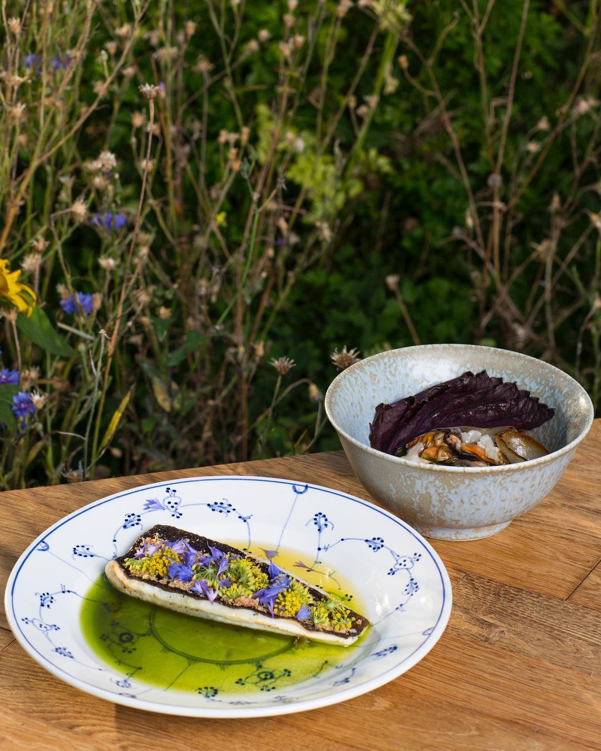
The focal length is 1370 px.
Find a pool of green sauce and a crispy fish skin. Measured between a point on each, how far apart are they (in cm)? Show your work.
Pool of green sauce: pixel (202, 645), depth ≈ 76.2 cm
Crispy fish skin: pixel (217, 608), depth ≈ 77.3 cm
Difference across the image ≈ 2.0 cm
Depth difference = 77.3 - 76.2 = 1.1 cm
Distance = √(difference across the image² + depth difference²) = √(2.0² + 1.1²) = 2.3 cm
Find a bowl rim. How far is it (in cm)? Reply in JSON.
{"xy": [448, 468], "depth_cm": 79.7}
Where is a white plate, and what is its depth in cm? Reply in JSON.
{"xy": [240, 519], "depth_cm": 86.1}
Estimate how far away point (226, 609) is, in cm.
77.2
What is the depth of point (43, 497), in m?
0.89
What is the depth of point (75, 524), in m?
0.82
